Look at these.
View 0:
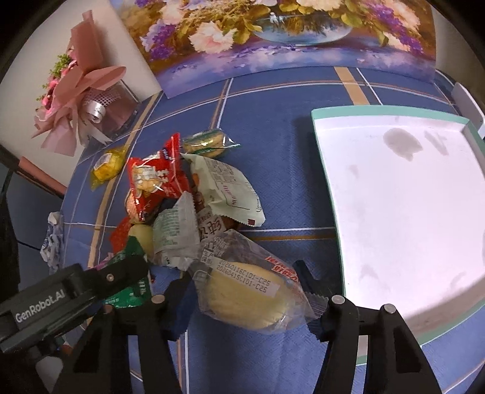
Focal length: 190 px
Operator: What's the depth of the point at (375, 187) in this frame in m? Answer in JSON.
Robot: {"result_m": 0.145}
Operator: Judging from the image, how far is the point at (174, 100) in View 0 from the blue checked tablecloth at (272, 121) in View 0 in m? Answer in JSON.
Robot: {"result_m": 0.258}
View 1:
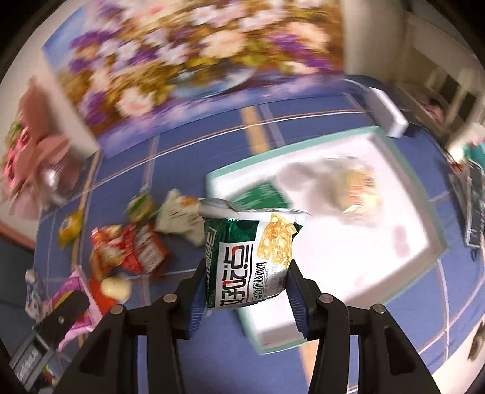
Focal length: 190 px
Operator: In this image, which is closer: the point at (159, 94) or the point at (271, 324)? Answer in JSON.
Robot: {"result": "point at (271, 324)"}
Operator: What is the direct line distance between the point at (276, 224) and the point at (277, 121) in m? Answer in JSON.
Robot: {"result_m": 0.271}
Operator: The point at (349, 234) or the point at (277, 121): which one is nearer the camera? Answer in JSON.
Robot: {"result": "point at (349, 234)"}
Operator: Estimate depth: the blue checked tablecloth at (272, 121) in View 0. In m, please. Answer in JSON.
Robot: {"result_m": 0.214}
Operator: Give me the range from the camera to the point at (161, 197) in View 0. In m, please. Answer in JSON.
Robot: {"result_m": 0.179}
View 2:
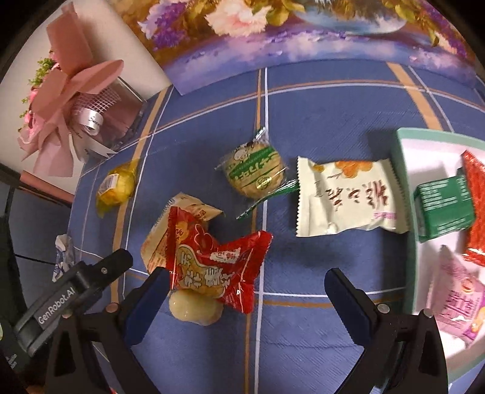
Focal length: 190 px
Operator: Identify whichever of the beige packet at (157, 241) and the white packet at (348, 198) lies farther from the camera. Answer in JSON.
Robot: {"result": "beige packet"}
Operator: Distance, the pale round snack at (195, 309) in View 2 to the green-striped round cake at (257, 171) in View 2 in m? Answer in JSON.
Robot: {"result_m": 0.123}
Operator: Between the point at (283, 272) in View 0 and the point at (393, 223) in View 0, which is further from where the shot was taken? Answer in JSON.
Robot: {"result": "point at (393, 223) in View 0"}
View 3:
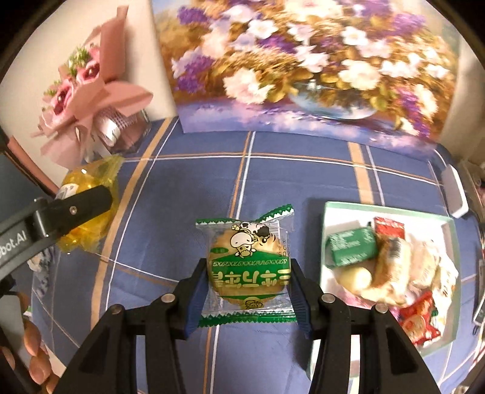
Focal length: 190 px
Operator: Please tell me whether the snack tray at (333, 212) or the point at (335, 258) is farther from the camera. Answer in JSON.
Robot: {"result": "snack tray at (333, 212)"}
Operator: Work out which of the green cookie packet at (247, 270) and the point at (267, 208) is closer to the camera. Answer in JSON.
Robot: {"result": "green cookie packet at (247, 270)"}
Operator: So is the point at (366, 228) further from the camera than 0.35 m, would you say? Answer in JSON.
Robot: {"result": false}
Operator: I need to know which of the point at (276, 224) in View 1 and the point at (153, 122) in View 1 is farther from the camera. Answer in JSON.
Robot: {"result": "point at (153, 122) in View 1"}
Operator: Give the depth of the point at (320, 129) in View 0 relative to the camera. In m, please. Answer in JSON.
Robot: {"result_m": 0.181}
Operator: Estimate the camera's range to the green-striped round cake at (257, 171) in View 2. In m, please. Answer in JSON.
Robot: {"result_m": 0.148}
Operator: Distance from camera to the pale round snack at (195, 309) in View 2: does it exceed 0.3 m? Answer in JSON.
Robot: {"result": false}
